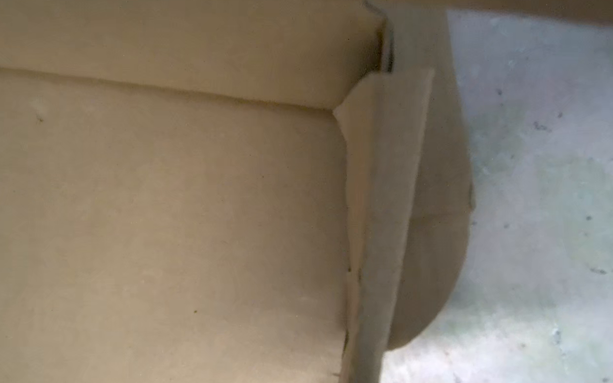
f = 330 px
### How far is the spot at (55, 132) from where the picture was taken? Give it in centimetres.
Looks like 13.5 cm.

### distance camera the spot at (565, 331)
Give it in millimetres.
Maybe 102 mm.

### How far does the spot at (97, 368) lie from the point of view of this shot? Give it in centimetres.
Somewhere near 14.1 cm.

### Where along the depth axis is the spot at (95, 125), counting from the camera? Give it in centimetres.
13.1 cm.

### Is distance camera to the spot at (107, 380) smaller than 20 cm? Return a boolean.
True

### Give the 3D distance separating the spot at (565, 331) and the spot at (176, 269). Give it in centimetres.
Best guess: 14.0 cm.

